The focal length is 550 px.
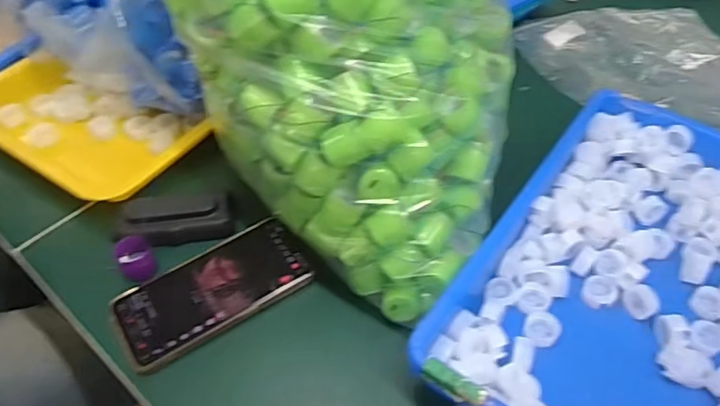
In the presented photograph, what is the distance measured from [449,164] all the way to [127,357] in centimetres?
29.7

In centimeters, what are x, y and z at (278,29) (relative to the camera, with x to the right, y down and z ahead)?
(-5.5, -11.8, 38.3)

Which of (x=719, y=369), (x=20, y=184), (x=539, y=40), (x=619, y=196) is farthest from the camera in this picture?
(x=539, y=40)

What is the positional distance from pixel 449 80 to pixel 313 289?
0.209 m

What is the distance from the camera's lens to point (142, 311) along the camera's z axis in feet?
1.521

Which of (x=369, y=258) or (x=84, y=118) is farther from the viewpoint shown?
(x=84, y=118)

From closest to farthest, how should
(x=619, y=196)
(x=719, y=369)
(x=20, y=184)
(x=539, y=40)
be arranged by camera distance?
(x=719, y=369)
(x=619, y=196)
(x=20, y=184)
(x=539, y=40)

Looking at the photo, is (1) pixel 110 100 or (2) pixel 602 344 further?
(1) pixel 110 100

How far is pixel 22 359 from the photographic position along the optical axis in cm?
59.1

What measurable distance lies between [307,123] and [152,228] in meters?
0.191

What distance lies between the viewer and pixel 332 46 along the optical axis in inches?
15.29

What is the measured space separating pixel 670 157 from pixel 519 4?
0.295 metres

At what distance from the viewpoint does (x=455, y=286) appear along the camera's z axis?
1.401 feet

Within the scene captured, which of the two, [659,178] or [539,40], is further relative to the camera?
[539,40]

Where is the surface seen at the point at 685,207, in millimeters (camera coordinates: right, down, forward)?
(305, 5, 507)

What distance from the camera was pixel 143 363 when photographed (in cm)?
43.7

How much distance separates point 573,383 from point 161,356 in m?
0.324

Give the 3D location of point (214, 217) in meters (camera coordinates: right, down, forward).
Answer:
(-0.134, 0.014, 0.514)

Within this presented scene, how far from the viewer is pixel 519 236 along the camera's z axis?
48.5cm

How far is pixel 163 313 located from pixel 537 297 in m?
0.315

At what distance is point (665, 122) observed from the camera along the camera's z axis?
53.4cm

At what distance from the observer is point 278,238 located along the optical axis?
19.96 inches

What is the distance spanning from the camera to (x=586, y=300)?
1.520 feet
